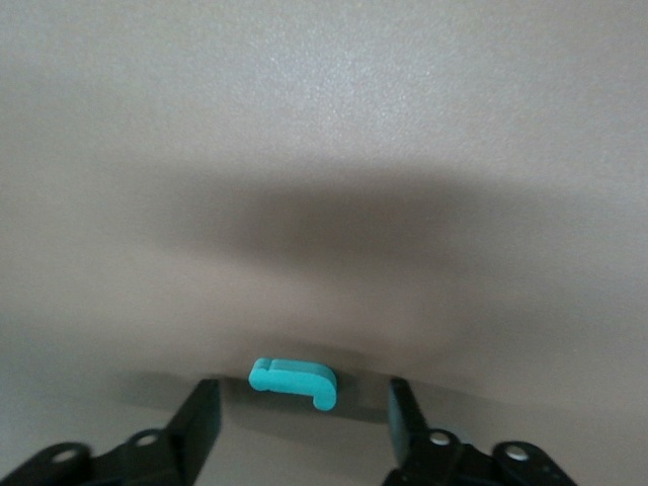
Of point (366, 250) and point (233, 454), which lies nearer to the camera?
point (366, 250)
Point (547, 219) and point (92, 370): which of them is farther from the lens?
point (92, 370)
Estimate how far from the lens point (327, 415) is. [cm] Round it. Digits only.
15
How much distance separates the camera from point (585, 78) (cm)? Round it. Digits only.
12
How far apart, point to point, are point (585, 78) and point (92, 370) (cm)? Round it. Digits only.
20
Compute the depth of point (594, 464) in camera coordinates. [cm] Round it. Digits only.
15
